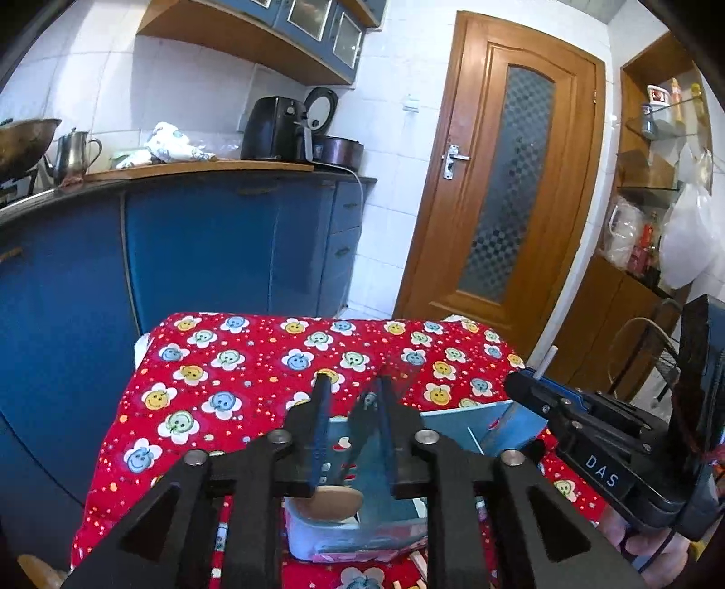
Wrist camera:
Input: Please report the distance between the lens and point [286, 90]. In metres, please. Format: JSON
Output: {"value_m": 1.108}
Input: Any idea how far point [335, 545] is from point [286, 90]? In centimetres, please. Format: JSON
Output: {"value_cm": 166.3}
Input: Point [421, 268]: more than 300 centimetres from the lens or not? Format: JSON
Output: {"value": false}
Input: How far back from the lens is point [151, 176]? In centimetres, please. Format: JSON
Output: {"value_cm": 34.2}
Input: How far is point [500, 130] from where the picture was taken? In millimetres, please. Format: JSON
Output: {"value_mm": 1008}
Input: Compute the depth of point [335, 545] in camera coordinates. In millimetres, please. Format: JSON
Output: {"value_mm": 107}
